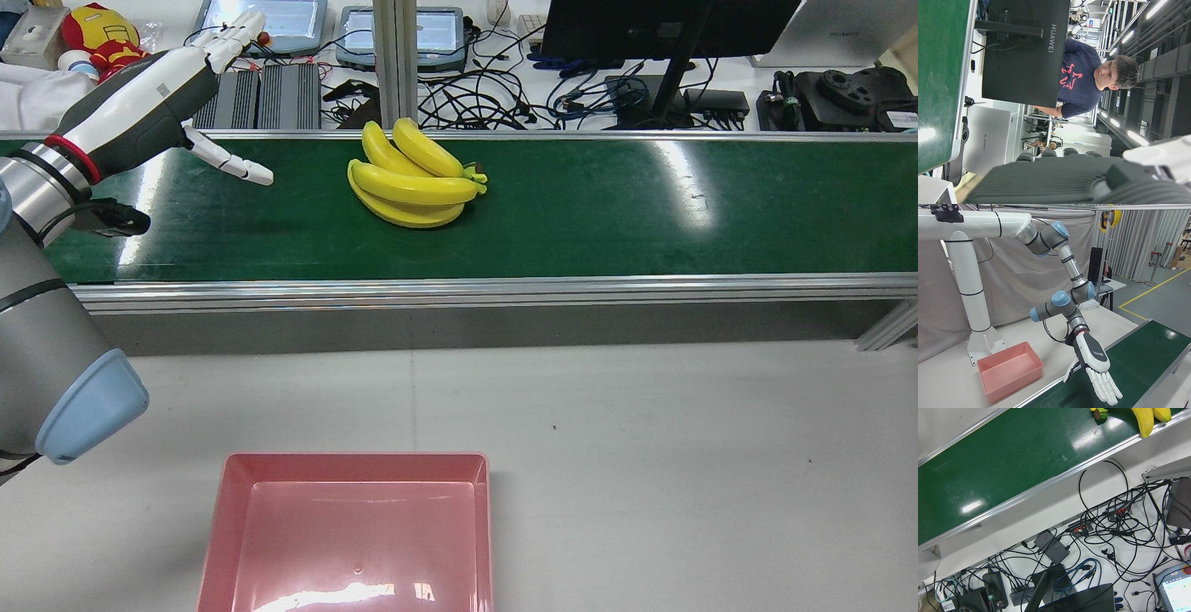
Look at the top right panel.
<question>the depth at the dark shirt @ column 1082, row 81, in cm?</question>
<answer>106.1 centimeters</answer>
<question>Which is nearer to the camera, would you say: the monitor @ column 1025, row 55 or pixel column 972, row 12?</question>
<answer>Pixel column 972, row 12</answer>
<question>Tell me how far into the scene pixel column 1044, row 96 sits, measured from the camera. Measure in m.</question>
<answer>0.763 meters</answer>
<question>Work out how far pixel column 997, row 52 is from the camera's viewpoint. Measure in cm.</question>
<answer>76.9 centimeters</answer>
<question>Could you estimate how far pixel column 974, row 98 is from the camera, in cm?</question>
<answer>85.8 centimeters</answer>
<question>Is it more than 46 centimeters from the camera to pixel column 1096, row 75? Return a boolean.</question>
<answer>True</answer>
